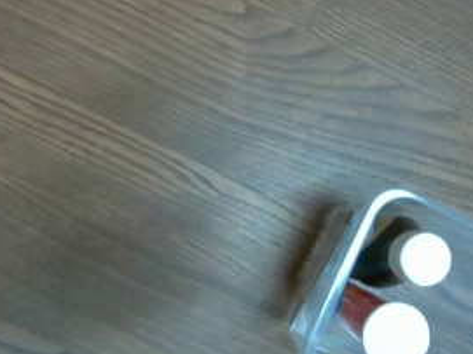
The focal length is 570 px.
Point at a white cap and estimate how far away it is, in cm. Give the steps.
Pixel: (397, 330)
Opposite edges: (362, 336), (428, 336)
Span in pixels = 428 - 362 = 66 px
Physical span ≈ 3.4 cm
Depth = focal length * physical span / span in pixels = 570 * 3.4 / 66 = 29.4 cm
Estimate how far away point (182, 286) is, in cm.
41.1
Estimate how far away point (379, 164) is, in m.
0.429
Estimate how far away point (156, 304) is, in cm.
40.9
